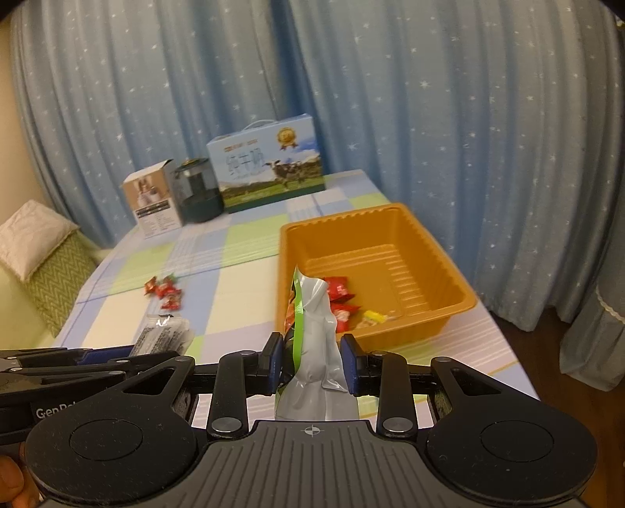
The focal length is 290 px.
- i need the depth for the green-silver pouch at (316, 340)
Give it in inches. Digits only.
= 5.3
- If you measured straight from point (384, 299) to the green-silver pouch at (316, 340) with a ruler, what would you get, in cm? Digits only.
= 28.2
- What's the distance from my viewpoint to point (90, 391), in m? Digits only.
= 0.089
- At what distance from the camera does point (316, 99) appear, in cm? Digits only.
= 76.3
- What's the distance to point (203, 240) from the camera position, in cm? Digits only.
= 66.2
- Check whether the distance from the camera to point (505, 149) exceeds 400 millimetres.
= yep
